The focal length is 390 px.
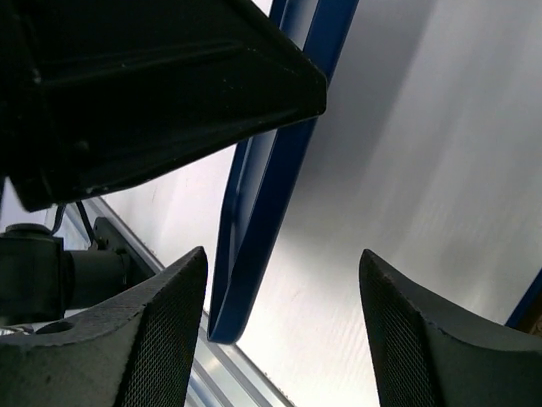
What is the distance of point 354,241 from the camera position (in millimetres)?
243

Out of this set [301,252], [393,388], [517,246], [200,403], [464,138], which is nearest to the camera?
[393,388]

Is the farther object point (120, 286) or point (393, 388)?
point (120, 286)

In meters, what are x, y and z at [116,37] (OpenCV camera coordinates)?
(-0.033, -0.036, 0.087)

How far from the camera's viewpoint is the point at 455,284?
19.6cm

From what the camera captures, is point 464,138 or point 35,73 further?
point 464,138

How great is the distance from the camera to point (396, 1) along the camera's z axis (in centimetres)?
23.7

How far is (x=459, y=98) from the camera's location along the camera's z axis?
204 millimetres

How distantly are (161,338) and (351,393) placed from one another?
6.87 inches

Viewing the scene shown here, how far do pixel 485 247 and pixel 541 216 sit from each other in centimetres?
2.8

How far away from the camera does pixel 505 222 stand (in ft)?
0.60

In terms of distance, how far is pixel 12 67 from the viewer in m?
0.07

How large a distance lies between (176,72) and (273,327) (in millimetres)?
226

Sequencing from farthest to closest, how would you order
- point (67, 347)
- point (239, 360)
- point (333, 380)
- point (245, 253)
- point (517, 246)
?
point (239, 360) → point (333, 380) → point (517, 246) → point (245, 253) → point (67, 347)

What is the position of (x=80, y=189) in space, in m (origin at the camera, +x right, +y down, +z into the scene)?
(-0.040, -0.003, 0.084)

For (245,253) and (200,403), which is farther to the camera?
(200,403)

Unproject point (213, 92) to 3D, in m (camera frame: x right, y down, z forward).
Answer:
(-0.015, -0.029, 0.103)

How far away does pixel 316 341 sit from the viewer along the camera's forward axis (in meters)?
0.26

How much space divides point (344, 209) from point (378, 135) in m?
0.05

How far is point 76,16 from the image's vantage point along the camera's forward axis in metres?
0.08

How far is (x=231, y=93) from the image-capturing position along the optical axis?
0.11 m

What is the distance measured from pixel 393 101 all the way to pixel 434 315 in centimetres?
17.3

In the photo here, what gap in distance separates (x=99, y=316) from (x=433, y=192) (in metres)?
0.18
